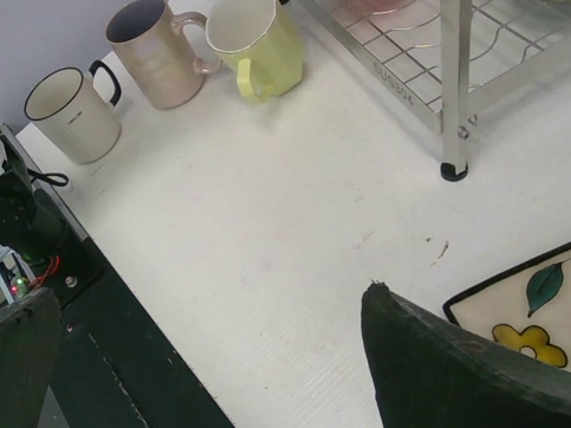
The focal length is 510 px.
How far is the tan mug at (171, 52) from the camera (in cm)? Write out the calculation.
True size ≈ 13.2 cm
Edge pixels: (136, 1), (199, 91)
Size in pixels = √((199 - 136)² + (91 - 1)²) = 110 px
Distance = focal length × true size / size in pixels = 510 × 13.2 / 110 = 61.2 cm
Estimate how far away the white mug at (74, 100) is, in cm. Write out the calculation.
True size ≈ 11.6 cm
Edge pixels: (49, 75), (115, 141)
Size in pixels = √((115 - 49)² + (141 - 75)²) = 93 px
Distance = focal length × true size / size in pixels = 510 × 11.6 / 93 = 63.6 cm
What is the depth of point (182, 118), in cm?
65.9
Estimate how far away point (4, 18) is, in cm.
74.6
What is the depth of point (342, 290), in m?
0.45
